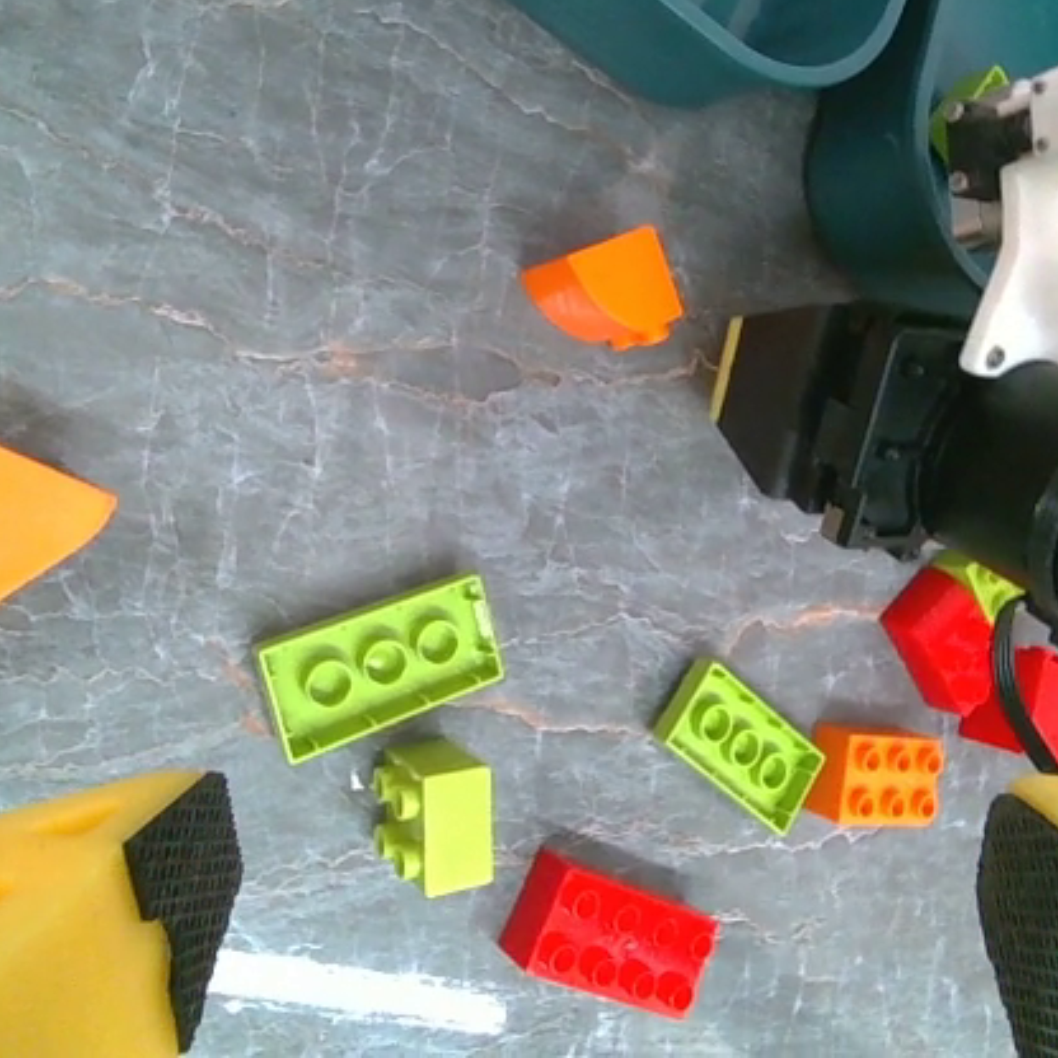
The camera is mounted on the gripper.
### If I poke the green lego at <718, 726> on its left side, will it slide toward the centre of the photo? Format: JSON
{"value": "no"}

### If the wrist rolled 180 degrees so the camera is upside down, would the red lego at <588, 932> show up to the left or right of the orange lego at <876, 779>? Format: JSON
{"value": "right"}

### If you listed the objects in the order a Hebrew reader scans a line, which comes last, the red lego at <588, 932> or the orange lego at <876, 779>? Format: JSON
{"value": "the red lego"}

